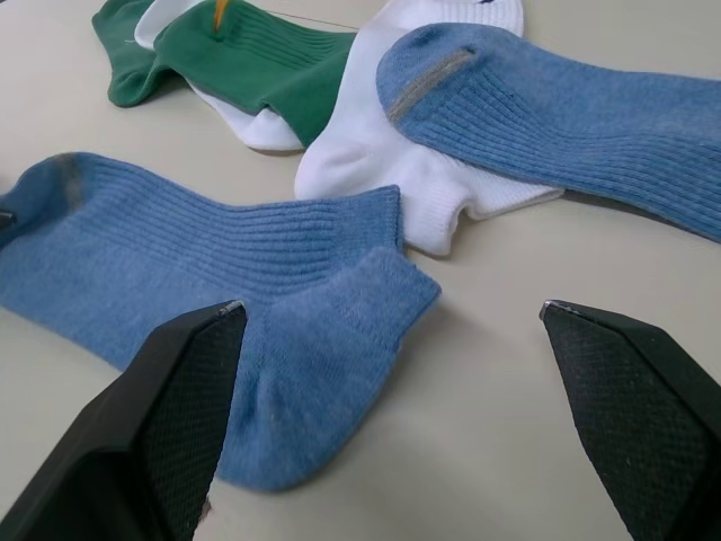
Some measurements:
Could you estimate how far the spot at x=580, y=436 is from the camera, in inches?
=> About 3.4 inches.
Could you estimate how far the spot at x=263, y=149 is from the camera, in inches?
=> About 8.2 inches.
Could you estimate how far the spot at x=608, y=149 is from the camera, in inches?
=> About 5.8 inches.
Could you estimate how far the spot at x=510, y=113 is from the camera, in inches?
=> About 6.6 inches.
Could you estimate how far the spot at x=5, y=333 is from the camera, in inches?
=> About 6.8 inches.
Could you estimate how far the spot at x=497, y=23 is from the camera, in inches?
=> About 8.4 inches.
